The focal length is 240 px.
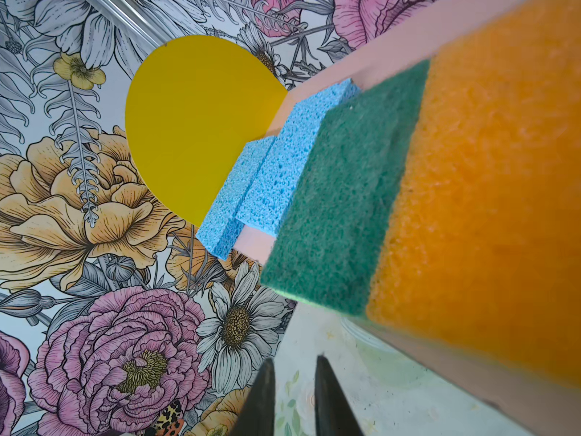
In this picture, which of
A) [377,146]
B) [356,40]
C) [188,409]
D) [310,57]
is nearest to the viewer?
[377,146]

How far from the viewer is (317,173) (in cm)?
14.0

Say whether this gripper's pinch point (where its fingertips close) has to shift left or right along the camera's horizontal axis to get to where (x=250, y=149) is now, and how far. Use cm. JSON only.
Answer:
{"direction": "left", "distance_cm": 4.5}

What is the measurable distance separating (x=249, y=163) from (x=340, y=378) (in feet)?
1.57

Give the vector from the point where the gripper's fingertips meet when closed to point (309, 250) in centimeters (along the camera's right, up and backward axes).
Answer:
(0.9, 4.1, -2.3)

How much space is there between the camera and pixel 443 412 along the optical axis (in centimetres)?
36.6

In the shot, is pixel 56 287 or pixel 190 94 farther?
pixel 56 287

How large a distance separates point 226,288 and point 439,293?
636 mm

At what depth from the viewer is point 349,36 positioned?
349 mm

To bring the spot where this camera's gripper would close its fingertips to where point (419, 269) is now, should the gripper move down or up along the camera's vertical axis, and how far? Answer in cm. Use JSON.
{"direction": "up", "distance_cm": 4.0}

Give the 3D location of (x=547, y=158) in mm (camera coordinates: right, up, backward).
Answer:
(66, 14, -62)

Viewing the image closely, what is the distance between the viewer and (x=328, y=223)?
4.46 inches

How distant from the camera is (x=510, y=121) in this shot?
0.07m

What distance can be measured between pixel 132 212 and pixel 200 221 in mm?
331

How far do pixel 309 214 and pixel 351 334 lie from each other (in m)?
0.50

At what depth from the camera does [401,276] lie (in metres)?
0.08

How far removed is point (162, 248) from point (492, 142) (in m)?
0.60

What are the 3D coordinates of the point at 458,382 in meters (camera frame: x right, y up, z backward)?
(0.049, -0.044, -0.067)

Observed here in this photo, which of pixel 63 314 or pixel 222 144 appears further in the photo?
pixel 63 314

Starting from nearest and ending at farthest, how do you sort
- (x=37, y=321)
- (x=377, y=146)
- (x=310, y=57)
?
(x=377, y=146)
(x=310, y=57)
(x=37, y=321)

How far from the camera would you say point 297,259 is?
11.7 centimetres

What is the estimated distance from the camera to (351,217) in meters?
0.10

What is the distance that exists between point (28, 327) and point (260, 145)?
54.5 centimetres

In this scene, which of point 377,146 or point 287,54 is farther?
point 287,54

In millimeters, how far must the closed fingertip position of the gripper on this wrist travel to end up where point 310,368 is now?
563

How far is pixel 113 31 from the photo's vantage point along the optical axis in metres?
0.49

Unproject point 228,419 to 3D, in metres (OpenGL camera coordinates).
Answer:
(-0.174, -0.534, -0.667)
